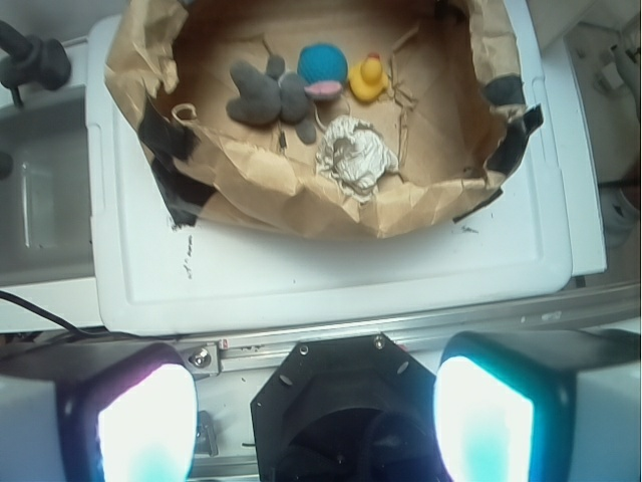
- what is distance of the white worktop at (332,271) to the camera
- 270 mm.
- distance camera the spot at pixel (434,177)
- 273 mm.
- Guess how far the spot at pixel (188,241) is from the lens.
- 271 mm.
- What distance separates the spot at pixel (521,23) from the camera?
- 281 mm.
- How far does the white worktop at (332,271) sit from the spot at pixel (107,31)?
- 298 mm.
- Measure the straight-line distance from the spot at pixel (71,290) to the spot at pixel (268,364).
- 183 mm.
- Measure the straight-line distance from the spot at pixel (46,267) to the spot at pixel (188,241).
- 138 mm.
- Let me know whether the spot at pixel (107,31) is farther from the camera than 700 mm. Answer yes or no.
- No.
